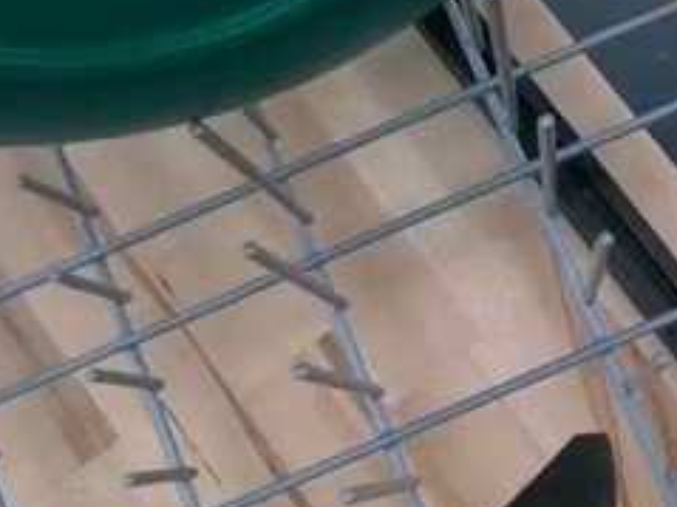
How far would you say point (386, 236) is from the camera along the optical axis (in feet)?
1.186

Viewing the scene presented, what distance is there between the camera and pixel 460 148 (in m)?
0.364

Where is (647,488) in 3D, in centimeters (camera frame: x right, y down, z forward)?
(11.2, 8.6, 32.2)

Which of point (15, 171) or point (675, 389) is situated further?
point (15, 171)

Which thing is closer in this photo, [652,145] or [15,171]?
[652,145]

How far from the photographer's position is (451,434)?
13.52 inches

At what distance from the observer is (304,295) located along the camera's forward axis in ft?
1.206

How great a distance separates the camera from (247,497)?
35.1 cm

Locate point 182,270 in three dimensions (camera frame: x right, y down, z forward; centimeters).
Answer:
(-5.7, 0.7, 38.1)

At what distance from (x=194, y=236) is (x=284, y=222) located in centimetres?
3.5

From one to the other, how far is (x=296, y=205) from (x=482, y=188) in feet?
0.235

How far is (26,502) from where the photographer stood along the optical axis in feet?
1.237

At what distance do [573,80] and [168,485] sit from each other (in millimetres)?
218

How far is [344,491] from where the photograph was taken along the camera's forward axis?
1.143 feet

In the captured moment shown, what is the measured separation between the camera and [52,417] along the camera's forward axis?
38.1 centimetres

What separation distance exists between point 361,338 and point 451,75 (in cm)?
10.9

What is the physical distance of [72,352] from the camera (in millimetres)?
385

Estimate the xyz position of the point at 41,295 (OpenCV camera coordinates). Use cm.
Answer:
(-11.1, 1.8, 39.3)

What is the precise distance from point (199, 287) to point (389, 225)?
3.05 inches
